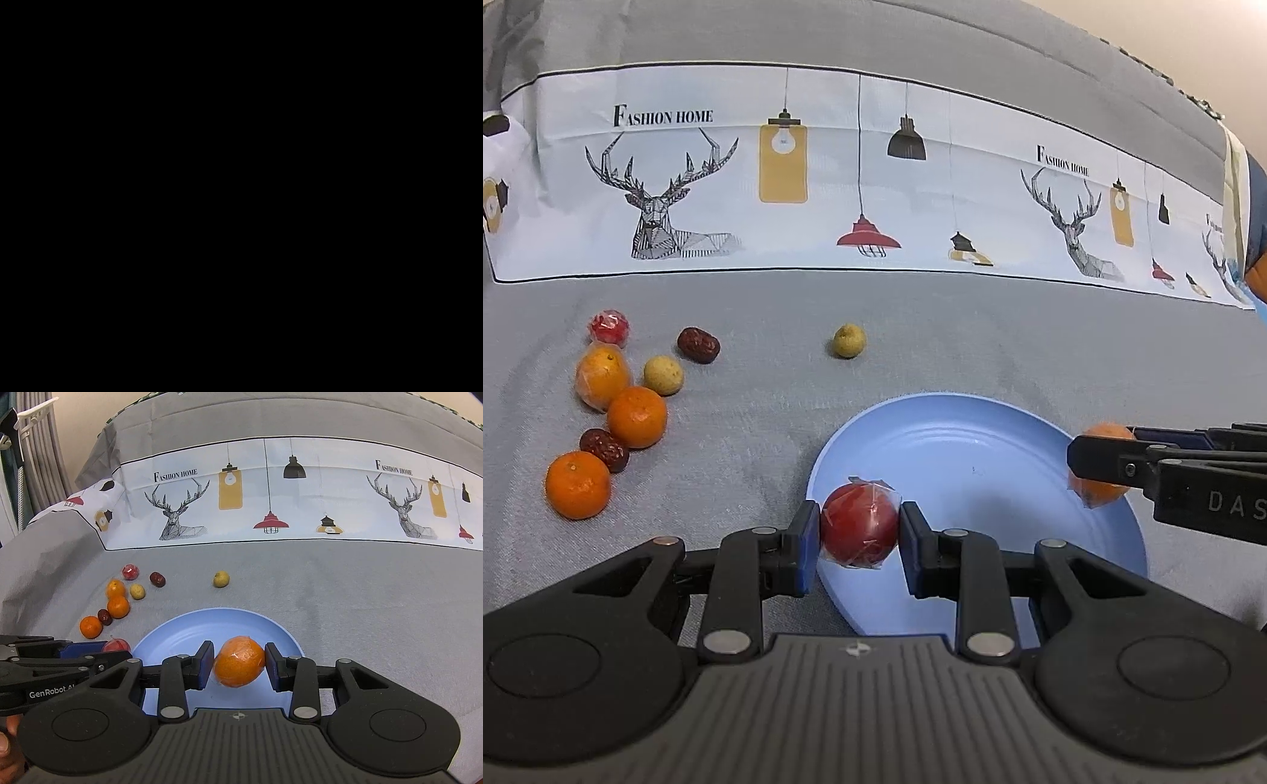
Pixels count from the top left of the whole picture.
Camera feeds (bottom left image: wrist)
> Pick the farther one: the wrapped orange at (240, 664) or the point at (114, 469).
the point at (114, 469)
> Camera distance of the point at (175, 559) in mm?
about 448 mm
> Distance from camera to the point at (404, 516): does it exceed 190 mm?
yes
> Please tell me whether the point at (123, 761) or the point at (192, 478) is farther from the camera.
the point at (192, 478)
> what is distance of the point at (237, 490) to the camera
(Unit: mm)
about 533 mm
